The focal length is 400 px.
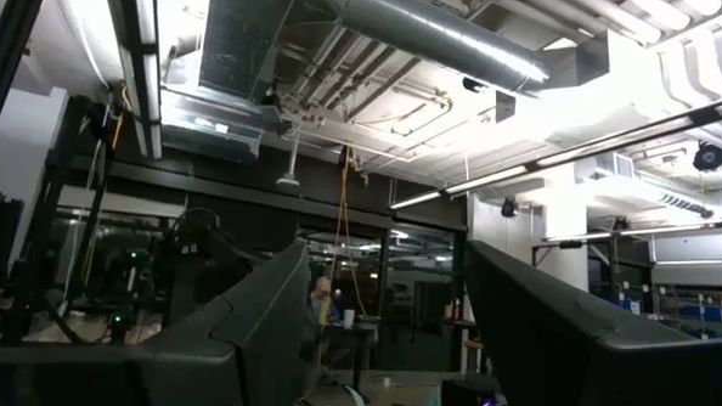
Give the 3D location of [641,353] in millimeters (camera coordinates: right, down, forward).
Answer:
(37, 20, 52)

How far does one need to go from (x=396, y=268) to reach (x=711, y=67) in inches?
140.69

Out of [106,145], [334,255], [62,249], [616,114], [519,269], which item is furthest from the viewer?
[334,255]

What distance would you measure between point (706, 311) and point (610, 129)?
313.2 cm

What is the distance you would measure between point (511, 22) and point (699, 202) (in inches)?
142.38

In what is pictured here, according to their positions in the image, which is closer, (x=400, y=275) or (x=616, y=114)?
(x=616, y=114)

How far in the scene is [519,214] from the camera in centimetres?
511.7

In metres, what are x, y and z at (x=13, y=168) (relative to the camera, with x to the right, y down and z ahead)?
(-3.126, -0.311, 3.483)

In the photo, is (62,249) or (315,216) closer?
(62,249)

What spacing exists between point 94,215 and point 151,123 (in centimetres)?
124.0

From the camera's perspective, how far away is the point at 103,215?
4119 millimetres

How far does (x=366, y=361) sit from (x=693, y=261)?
4.28 metres

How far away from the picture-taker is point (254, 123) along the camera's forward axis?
13.257 ft

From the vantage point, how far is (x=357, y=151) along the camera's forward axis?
4801 millimetres

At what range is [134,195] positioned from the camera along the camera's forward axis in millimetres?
4344

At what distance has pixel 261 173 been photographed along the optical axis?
4869 mm

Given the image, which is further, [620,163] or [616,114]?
[620,163]

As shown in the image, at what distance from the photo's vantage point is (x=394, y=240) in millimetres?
5170

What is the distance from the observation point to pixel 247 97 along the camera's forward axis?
10.919ft

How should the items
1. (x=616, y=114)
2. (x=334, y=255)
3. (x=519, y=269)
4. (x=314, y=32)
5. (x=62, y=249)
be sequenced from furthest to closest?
(x=334, y=255) > (x=62, y=249) > (x=616, y=114) > (x=314, y=32) > (x=519, y=269)

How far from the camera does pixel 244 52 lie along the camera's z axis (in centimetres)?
275.9

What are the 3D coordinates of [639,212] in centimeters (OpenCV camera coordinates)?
(354.0, 11.6, 501.9)

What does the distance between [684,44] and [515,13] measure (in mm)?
1116
